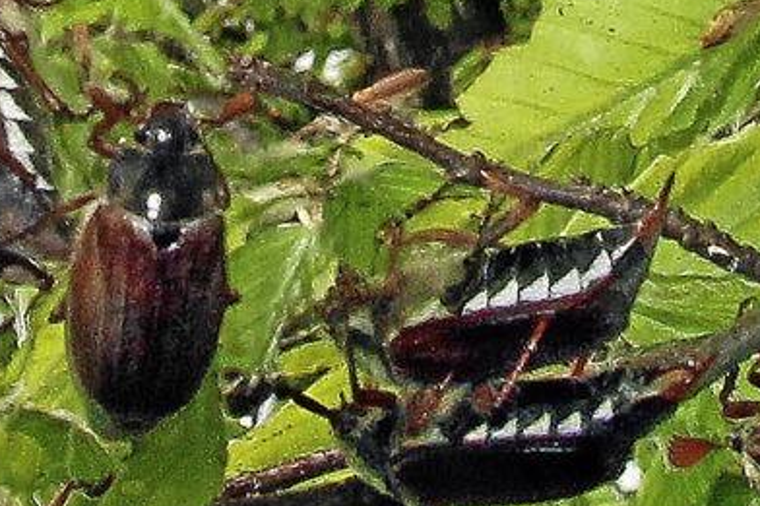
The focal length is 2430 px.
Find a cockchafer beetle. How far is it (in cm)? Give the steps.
Position in the image: (505, 439)
Edge pixels: (349, 454), (691, 392)
Span in the image = √((691 - 349)² + (454 - 392)²) = 348 px
True span ≈ 2.5 cm
Depth = focal length · true span / span in the image = 2430 · 2.5 / 348 = 17.5 cm
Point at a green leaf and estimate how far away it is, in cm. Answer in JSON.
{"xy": [590, 59], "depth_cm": 21.3}
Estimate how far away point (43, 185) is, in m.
0.176
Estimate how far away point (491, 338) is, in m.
0.172
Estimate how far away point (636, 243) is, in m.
0.170
